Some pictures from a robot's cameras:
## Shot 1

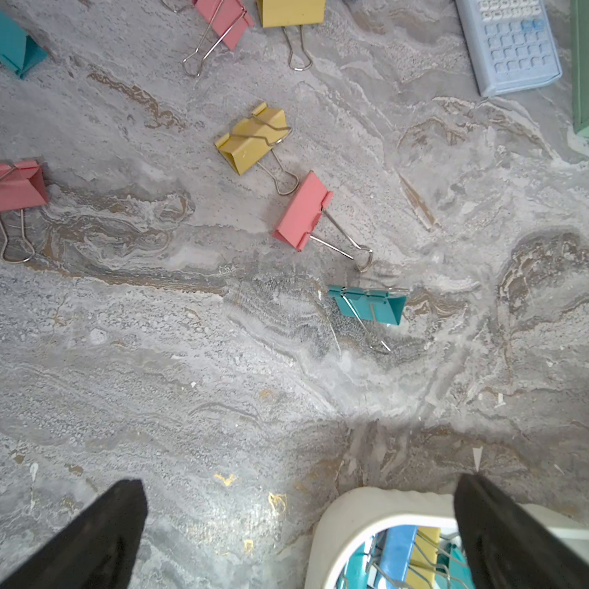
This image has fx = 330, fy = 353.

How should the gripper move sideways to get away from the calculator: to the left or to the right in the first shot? left
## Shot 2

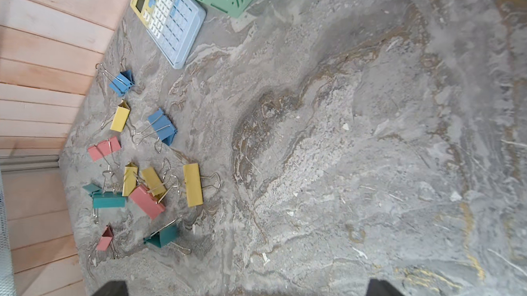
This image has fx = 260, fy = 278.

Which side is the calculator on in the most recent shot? left
